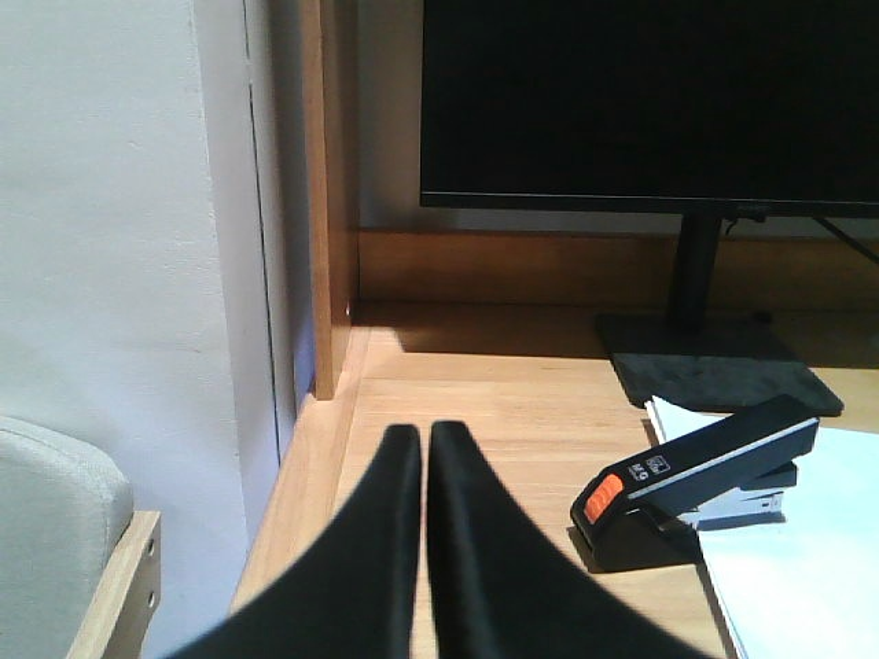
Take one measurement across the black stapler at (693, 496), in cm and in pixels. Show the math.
Physical size ≈ 14.1 cm
Edges: (585, 541), (810, 449)
Size in the image = √((810 - 585)² + (541 - 449)²) = 243 px
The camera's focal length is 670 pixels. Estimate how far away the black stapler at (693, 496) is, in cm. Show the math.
Distance from the camera = focal length × physical size / size in the image = 670 × 14.1 / 243 = 38.9 cm
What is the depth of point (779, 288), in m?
0.715
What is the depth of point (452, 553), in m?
0.080
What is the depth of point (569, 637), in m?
0.060
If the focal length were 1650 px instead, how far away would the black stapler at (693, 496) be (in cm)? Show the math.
Distance from the camera = focal length × physical size / size in the image = 1650 × 14.1 / 243 = 95.7 cm
